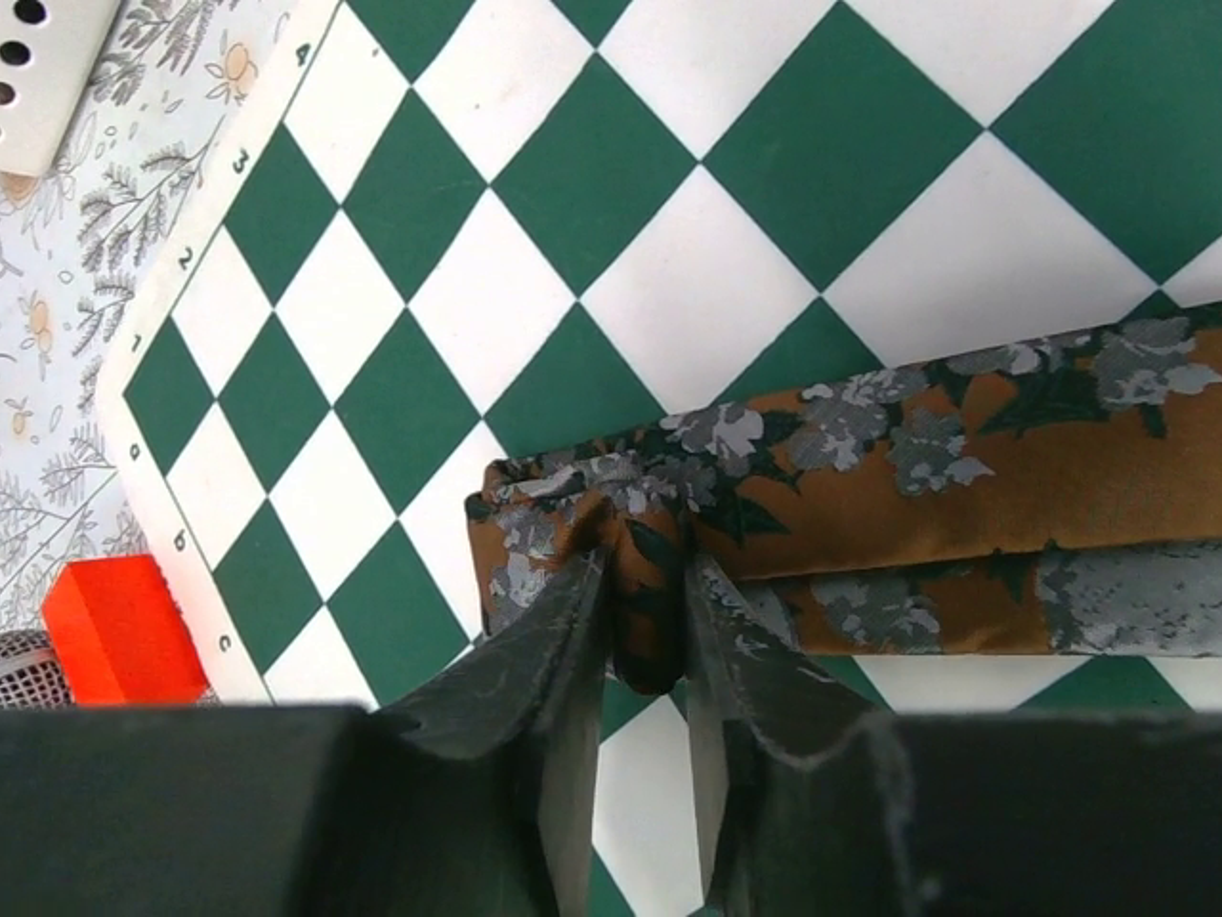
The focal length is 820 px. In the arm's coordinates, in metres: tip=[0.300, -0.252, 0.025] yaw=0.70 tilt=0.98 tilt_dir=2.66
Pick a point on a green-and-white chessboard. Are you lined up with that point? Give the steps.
Green-and-white chessboard: pixel (566, 218)
Going straight down, the gripper lands at: (644, 570)
Offset right in the image ~ -0.028 m
Offset up in the image ~ 0.072 m
Image right, in the arm's axes = (cos(yaw), sin(yaw)) = (cos(0.70), sin(0.70)) = (0.765, 0.644)
Image up, in the arm's axes = (-sin(yaw), cos(yaw)) = (-0.644, 0.765)
Move = offset right * image right + offset up * image up = -0.028 * (0.765, 0.644) + 0.072 * (-0.644, 0.765) = (-0.068, 0.037) m
Goal = tip + move = (0.300, -0.252) + (-0.068, 0.037) = (0.232, -0.215) m
Distance to move = sqrt((-0.068)**2 + 0.037**2) = 0.077 m
Lined up (within 0.02 m)? 0.077 >= 0.02, so no
